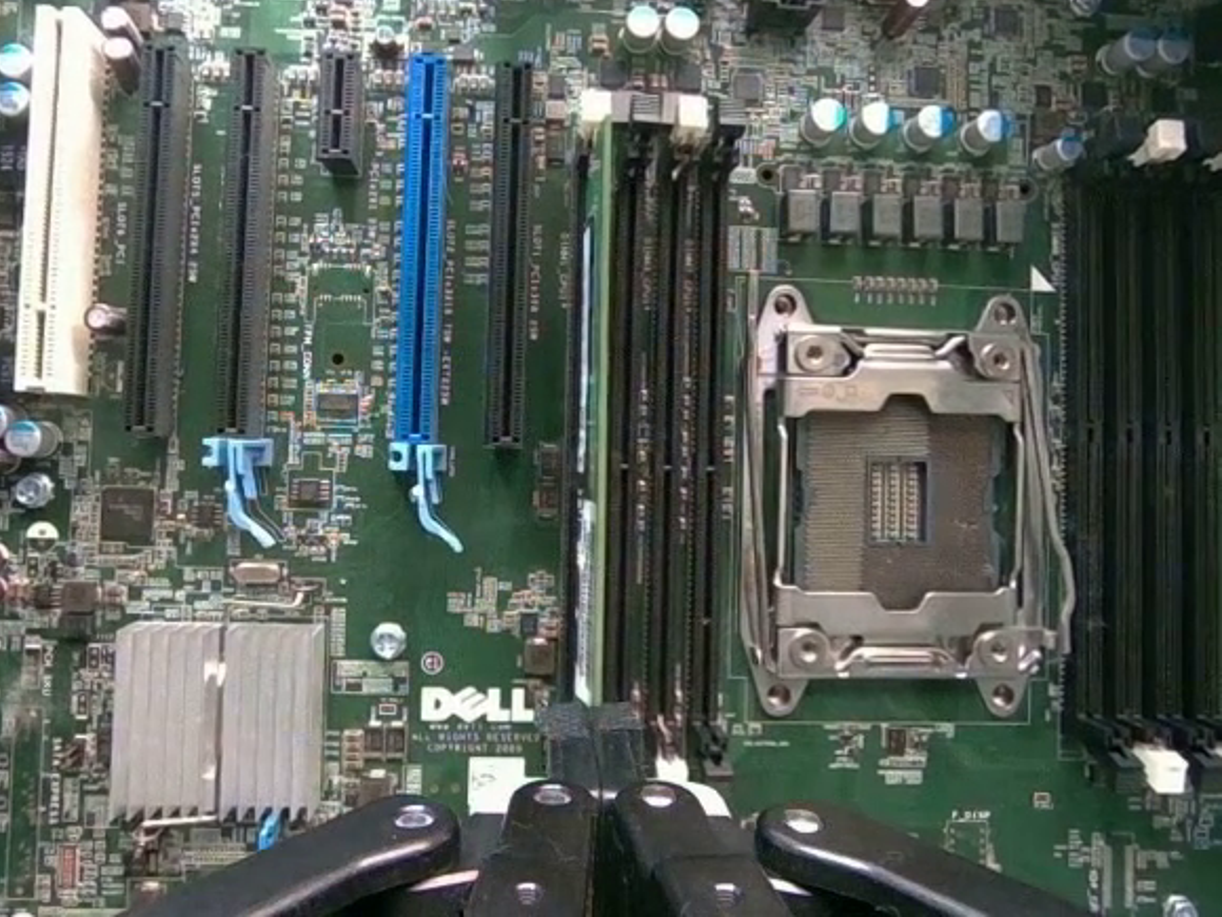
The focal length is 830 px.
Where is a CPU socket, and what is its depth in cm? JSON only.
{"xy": [896, 515], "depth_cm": 20.0}
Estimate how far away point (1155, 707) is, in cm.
20.0
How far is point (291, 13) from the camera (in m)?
0.200
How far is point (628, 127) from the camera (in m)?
0.187
